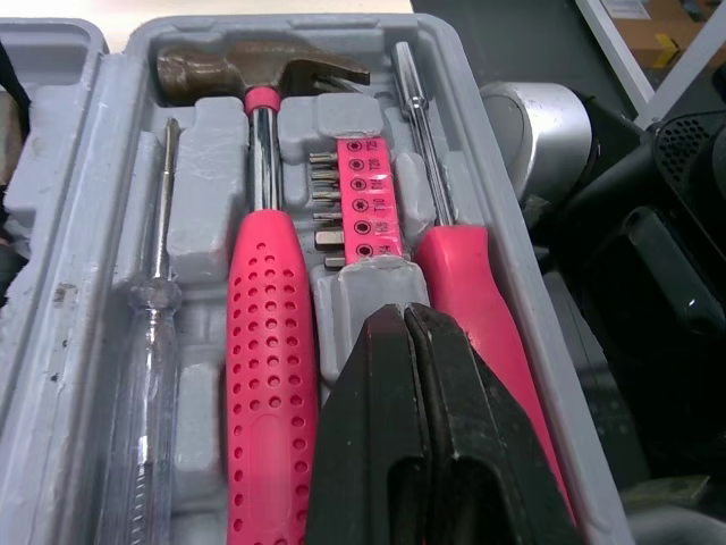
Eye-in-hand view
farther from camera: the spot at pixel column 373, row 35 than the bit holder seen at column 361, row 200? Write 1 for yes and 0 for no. 1
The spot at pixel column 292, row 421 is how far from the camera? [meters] About 0.096 meters from the camera.
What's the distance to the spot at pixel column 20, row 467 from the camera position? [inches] Roughly 3.3 inches from the viewpoint.
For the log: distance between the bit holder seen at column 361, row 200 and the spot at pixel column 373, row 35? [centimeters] It comes to 7.2 centimeters.
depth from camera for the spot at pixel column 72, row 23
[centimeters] 14.4 centimeters, roughly.
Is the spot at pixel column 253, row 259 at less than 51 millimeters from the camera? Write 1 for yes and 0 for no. 0
